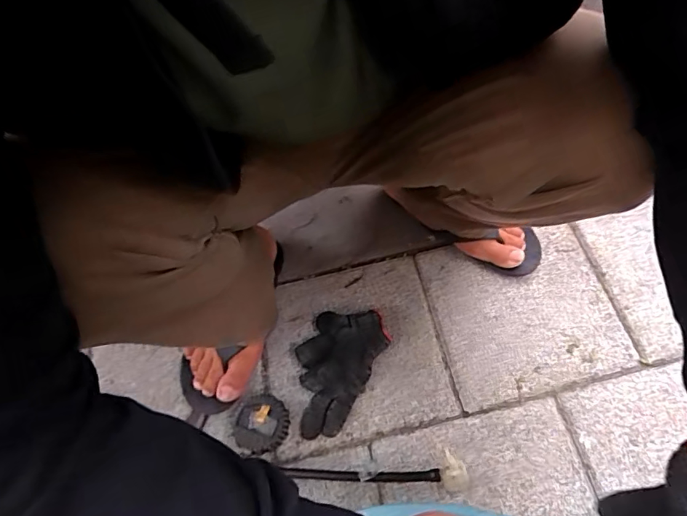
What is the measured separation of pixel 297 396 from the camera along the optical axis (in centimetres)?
64.6

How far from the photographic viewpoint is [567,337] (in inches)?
24.68

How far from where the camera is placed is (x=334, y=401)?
62.2 centimetres

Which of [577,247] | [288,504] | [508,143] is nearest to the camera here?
[288,504]

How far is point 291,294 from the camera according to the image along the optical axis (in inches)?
28.32

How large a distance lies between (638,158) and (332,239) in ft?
1.696

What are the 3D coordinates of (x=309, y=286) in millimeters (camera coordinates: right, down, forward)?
(-52, 43, 726)

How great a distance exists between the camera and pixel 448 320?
2.178 feet

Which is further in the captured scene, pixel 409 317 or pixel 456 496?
pixel 409 317

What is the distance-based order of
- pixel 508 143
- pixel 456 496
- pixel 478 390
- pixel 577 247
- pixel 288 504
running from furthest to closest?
pixel 577 247
pixel 478 390
pixel 456 496
pixel 508 143
pixel 288 504

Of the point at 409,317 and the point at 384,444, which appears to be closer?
the point at 384,444

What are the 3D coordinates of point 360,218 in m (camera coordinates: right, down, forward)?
(0.029, -0.064, 0.771)

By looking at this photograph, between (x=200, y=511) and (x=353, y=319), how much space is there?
39.2 cm

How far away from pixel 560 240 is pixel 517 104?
40.5 centimetres

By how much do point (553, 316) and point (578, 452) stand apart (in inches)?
7.01

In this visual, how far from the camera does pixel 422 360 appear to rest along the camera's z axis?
0.643 metres

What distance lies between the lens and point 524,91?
13.61 inches

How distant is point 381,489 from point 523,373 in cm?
23.6

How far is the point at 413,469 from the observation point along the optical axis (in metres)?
0.580

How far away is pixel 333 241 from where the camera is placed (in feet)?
2.501

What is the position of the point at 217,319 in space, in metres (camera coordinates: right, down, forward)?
(-0.138, 0.067, 0.528)

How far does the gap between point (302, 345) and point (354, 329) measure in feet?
0.244

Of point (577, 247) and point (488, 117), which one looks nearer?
point (488, 117)
